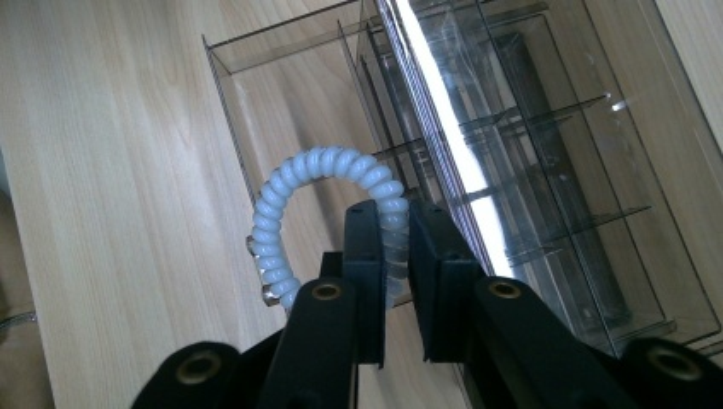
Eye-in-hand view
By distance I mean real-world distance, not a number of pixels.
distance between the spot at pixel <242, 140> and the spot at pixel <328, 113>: 64 millimeters.
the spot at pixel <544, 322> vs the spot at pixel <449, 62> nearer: The spot at pixel <544, 322>.
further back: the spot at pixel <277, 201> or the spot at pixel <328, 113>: The spot at pixel <328, 113>.
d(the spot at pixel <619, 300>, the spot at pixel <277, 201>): 255 millimeters.
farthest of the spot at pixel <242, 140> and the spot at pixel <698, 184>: The spot at pixel <242, 140>.
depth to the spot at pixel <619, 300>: 246 millimeters.
